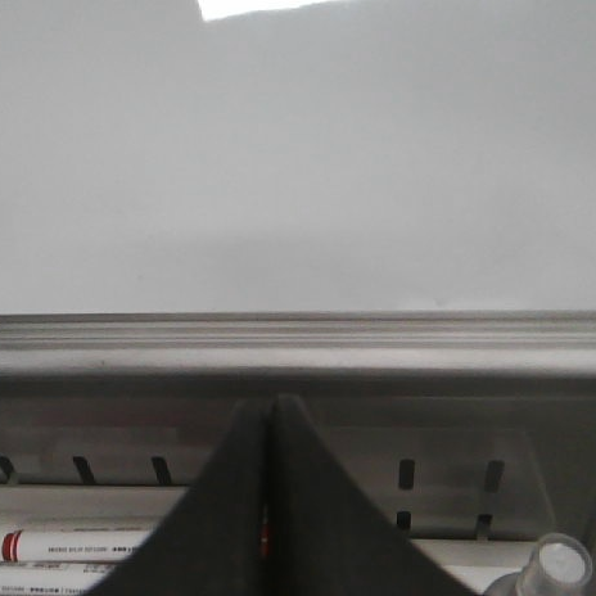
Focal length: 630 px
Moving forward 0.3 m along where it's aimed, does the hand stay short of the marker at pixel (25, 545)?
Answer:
no
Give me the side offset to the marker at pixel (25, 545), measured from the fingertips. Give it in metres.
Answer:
left: 0.120
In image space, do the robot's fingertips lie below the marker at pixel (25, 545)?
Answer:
no
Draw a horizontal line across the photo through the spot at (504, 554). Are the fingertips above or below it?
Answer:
above
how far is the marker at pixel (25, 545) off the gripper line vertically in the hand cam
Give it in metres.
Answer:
down: 0.161
